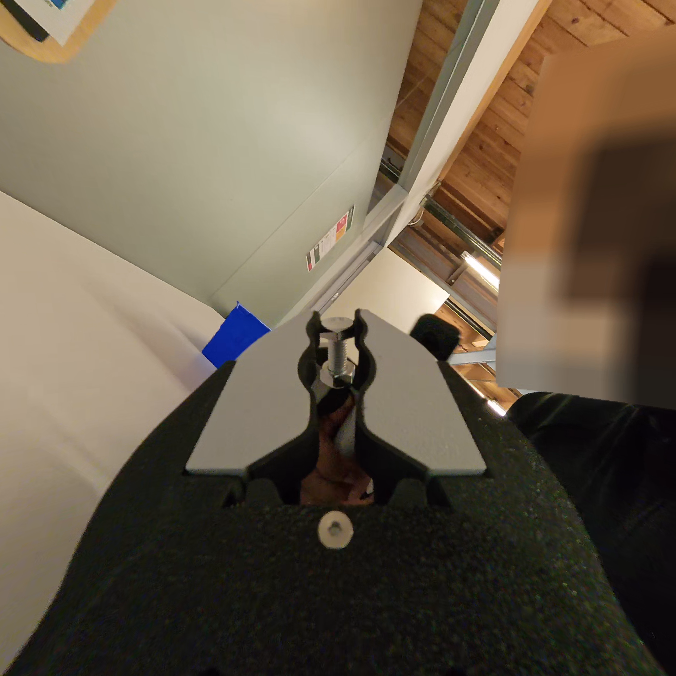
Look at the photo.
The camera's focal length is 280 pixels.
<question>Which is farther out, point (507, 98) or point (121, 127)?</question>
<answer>point (507, 98)</answer>
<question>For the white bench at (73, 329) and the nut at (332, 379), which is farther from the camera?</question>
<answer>the white bench</answer>
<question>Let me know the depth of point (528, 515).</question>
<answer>56 millimetres</answer>
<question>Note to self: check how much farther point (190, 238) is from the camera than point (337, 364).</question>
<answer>608 millimetres</answer>
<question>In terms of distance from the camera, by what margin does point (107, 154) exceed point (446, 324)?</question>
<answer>207 millimetres</answer>
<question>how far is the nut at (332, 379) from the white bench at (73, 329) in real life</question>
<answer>224 millimetres</answer>
